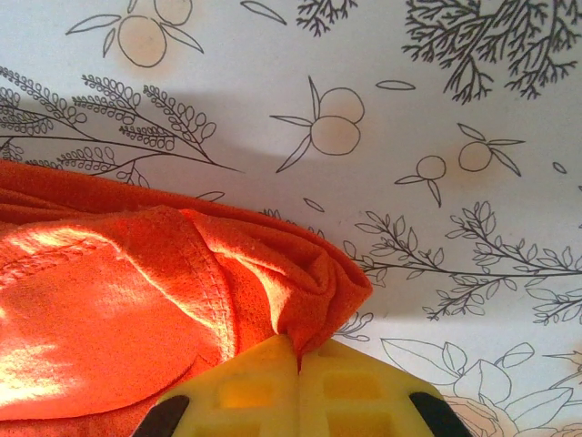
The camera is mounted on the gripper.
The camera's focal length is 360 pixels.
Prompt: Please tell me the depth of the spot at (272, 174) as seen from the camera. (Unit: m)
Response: 0.086 m, roughly.

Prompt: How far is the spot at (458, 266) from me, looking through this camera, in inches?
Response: The camera is 3.5 in from the spot at (458, 266).

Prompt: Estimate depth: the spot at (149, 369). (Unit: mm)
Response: About 114 mm.

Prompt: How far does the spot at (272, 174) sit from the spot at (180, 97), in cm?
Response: Roughly 2.8 cm in a straight line.

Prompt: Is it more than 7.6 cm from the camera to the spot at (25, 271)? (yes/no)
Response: yes

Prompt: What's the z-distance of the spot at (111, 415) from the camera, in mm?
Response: Somewhere near 126 mm.

